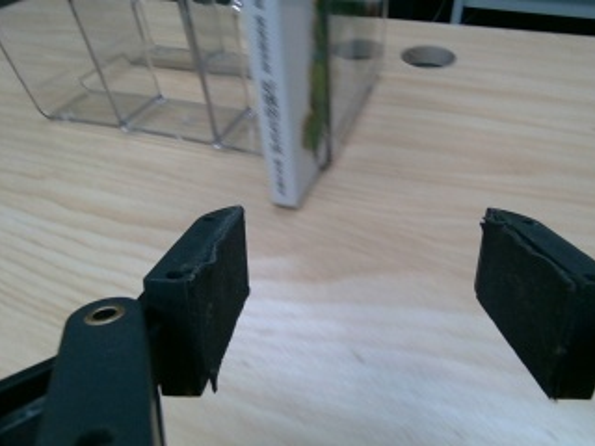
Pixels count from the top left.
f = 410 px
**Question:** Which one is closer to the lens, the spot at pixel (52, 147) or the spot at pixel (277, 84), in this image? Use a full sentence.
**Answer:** Between the spot at pixel (52, 147) and the spot at pixel (277, 84), the one that comes first in depth is the spot at pixel (277, 84).

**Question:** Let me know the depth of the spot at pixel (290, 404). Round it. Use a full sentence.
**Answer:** In camera coordinates, the spot at pixel (290, 404) has a depth of 16cm.

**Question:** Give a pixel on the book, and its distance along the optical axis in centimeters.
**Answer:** (292, 103), 19cm

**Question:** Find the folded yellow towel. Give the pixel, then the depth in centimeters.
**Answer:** I'd need a view that shows the folded yellow towel, and this one doesn't.

